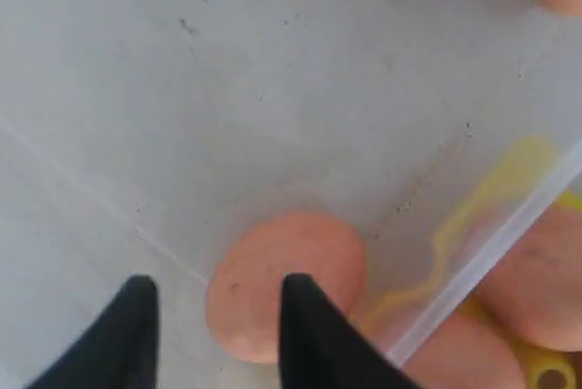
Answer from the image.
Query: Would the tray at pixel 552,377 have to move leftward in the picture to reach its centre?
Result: yes
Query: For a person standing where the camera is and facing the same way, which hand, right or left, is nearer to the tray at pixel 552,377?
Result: right
